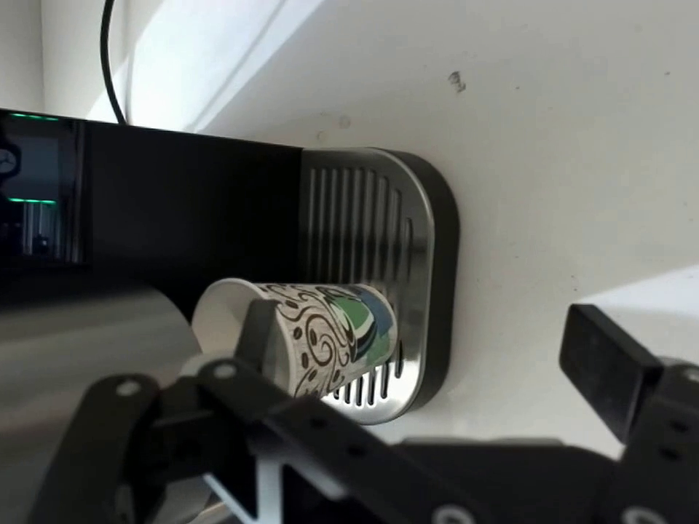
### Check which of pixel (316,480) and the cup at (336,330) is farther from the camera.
The cup at (336,330).

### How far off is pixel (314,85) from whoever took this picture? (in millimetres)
It's 446 millimetres away.

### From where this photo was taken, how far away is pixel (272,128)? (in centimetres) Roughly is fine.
Its depth is about 48 centimetres.

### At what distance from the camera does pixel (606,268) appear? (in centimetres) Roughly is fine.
Estimated at 32 centimetres.

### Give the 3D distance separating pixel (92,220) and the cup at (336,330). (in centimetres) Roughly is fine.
Just about 15 centimetres.

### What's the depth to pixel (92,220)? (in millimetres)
Approximately 284 millimetres.

